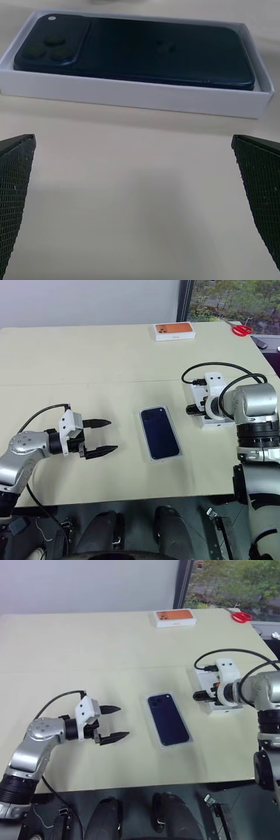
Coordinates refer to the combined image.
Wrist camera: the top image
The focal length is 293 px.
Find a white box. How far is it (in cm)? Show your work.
Location: (130, 93)
Opposite edges: (7, 48), (267, 73)
Span in pixels = √((267 − 7)² + (73 − 48)²) = 261 px
True span ≈ 17.2 cm
Depth = focal length × true span ÷ span in pixels = 293 × 17.2 ÷ 261 = 19.3 cm
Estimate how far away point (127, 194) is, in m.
0.14
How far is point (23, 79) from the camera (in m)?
0.18
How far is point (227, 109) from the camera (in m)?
0.18
